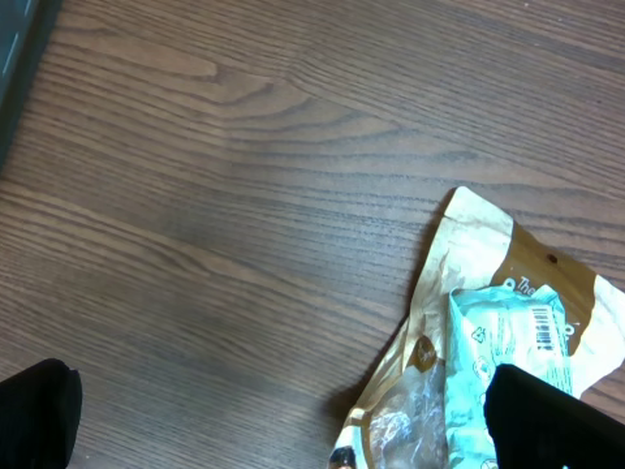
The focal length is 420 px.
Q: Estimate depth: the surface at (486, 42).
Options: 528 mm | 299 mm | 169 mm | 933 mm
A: 299 mm
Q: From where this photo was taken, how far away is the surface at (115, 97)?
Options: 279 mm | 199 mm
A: 279 mm
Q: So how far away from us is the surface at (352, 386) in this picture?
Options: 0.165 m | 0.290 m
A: 0.290 m
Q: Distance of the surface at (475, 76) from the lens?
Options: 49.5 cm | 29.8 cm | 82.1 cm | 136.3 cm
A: 29.8 cm
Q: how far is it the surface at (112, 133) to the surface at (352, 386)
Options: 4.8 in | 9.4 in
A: 9.4 in
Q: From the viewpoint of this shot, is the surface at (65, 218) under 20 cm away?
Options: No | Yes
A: No
